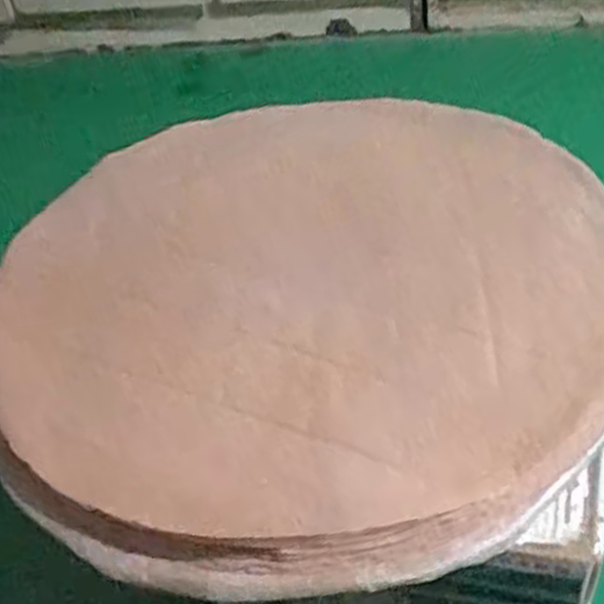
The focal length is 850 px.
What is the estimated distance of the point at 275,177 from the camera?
79.7 cm

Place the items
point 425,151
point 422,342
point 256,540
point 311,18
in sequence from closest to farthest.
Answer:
1. point 256,540
2. point 422,342
3. point 425,151
4. point 311,18

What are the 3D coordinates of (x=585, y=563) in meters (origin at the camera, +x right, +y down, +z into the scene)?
(0.191, 0.176, 0.565)

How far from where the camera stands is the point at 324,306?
0.681 metres

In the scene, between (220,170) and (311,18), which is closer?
(220,170)

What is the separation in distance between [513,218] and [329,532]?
371mm

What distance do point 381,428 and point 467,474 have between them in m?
0.067

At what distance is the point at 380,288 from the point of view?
2.266ft

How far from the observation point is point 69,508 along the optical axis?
1.912ft

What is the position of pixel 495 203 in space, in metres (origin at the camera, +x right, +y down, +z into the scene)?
(0.178, -0.090, 0.788)

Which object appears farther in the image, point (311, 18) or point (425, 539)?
point (311, 18)

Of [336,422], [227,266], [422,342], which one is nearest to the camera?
[336,422]

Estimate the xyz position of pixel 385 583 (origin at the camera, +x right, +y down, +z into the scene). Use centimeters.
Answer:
(5.4, 18.4, 55.0)

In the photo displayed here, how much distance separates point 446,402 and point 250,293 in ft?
0.649

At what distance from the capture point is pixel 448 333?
2.163 feet

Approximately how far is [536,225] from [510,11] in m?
0.848

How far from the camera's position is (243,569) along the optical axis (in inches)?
21.90

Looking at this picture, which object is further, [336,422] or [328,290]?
[328,290]

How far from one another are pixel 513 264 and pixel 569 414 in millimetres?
182

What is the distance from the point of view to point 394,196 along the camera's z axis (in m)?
0.793

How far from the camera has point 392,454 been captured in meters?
0.573

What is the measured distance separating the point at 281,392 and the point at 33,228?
0.322 meters

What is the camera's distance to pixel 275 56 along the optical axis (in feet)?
5.073
